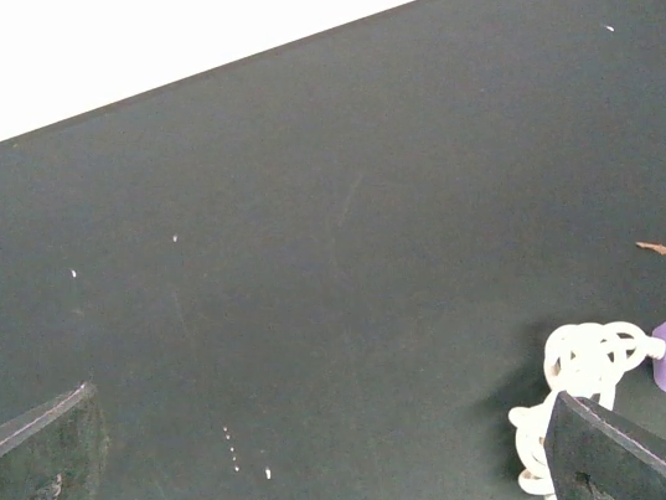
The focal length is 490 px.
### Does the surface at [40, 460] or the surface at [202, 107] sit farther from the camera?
surface at [202, 107]

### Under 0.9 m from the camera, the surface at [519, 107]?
yes

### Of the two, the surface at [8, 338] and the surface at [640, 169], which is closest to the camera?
surface at [8, 338]

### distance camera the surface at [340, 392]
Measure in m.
0.330

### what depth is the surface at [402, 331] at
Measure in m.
0.353

